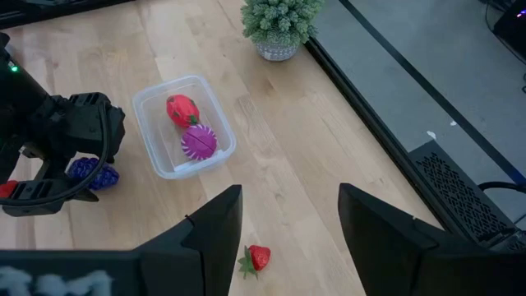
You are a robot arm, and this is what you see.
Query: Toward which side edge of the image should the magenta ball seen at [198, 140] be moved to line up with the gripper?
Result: right
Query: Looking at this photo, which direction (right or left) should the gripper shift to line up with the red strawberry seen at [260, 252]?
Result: left
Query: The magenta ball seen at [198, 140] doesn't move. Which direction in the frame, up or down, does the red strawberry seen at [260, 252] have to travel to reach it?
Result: up
